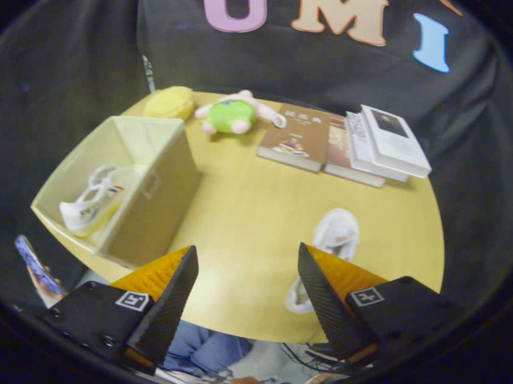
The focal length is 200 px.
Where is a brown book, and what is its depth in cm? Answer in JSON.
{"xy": [291, 146], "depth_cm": 50.1}
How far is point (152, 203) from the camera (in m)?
0.275
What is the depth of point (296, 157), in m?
0.484
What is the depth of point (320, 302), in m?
0.082
